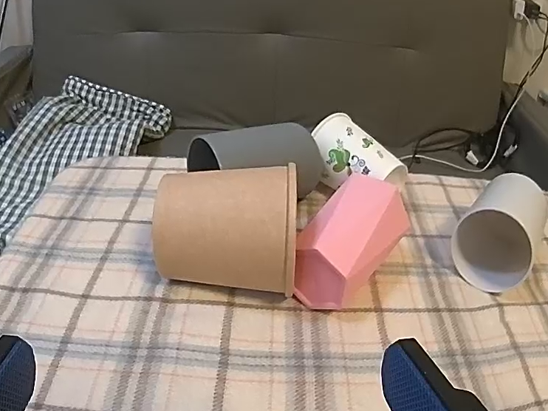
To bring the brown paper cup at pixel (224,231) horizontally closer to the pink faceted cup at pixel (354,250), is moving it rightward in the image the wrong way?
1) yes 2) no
2
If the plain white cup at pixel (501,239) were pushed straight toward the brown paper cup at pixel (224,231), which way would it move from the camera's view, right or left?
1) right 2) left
2
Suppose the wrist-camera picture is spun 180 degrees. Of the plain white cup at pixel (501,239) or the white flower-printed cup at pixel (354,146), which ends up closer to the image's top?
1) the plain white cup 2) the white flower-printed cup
1
